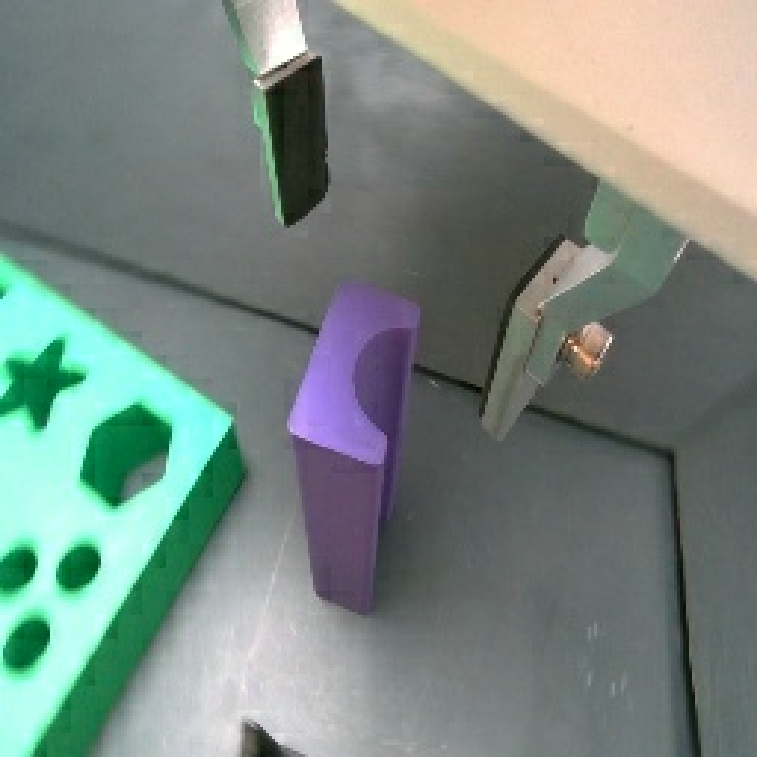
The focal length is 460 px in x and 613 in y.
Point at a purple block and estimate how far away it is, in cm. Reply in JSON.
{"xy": [347, 415], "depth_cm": 16.6}
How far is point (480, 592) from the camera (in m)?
0.288
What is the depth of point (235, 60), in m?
0.345
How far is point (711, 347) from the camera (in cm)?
31.0
